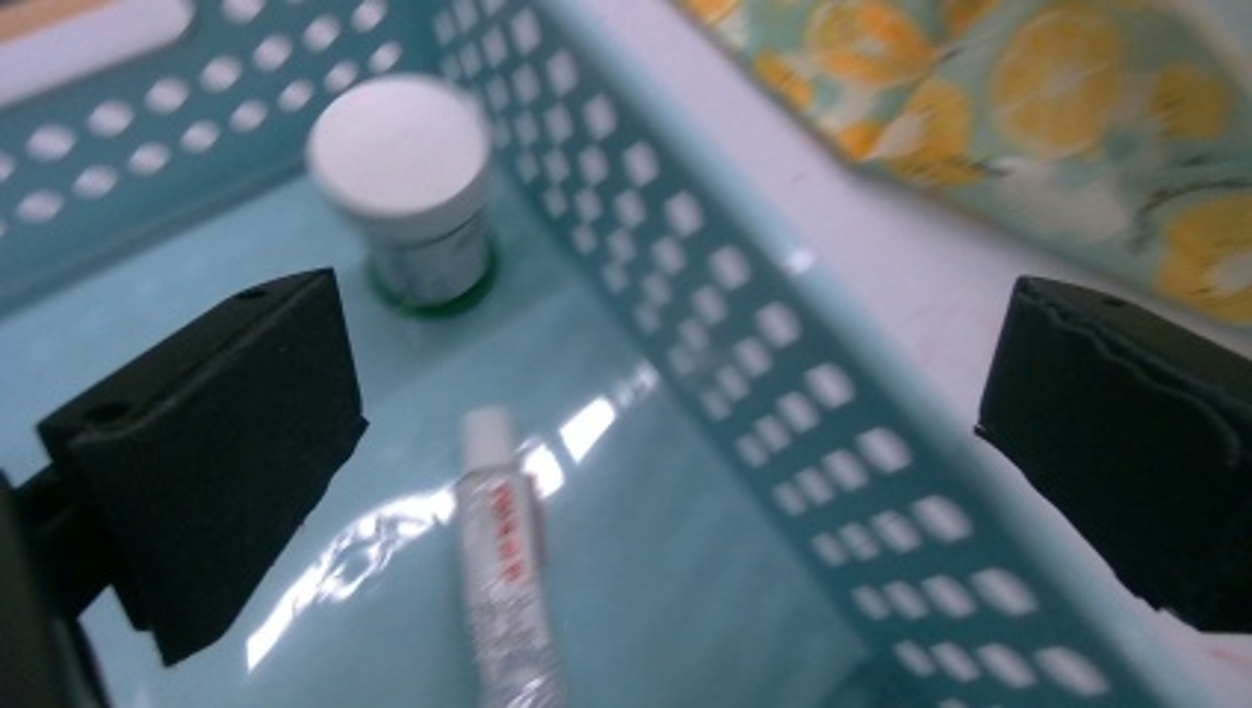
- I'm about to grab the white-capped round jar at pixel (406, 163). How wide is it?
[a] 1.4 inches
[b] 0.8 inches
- a
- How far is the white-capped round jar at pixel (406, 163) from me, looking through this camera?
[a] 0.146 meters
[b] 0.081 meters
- a
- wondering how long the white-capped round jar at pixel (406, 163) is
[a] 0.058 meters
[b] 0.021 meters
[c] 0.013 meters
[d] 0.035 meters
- a
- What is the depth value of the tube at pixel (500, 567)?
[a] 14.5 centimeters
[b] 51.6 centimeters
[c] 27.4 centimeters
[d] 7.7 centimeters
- a
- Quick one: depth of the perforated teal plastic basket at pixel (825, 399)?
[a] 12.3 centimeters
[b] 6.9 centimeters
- a
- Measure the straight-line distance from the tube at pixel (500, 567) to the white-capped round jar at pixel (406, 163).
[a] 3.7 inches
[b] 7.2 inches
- a
